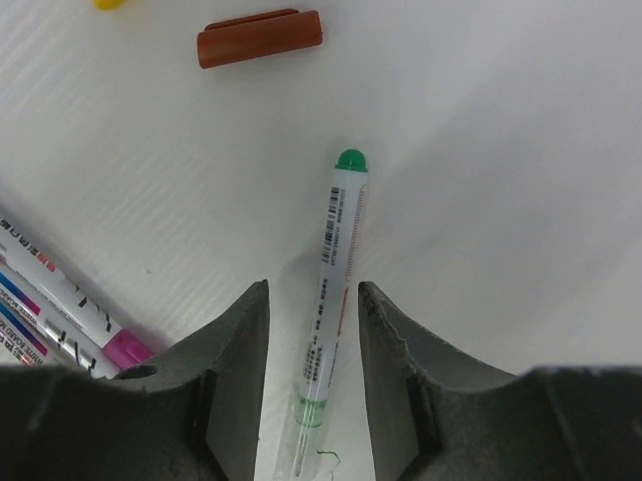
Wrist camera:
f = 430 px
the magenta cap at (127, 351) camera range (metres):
0.156
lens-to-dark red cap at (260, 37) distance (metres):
0.142
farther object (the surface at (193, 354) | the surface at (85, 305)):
surface at (85, 305)
